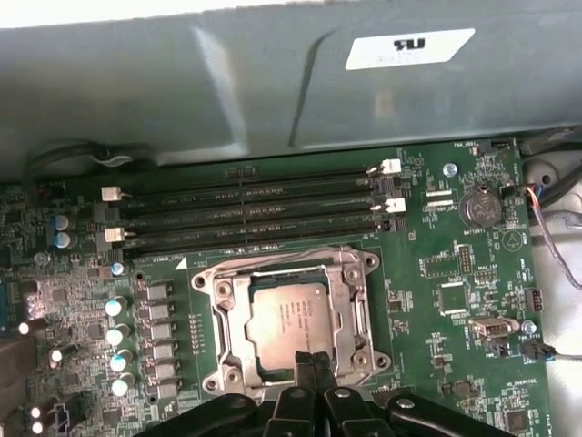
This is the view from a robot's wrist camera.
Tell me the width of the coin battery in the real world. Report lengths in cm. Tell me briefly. The estimated width of the coin battery is 2.3 cm.
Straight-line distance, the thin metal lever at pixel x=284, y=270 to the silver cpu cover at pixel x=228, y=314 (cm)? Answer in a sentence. The thin metal lever and the silver cpu cover sit about 3.7 cm from each other.
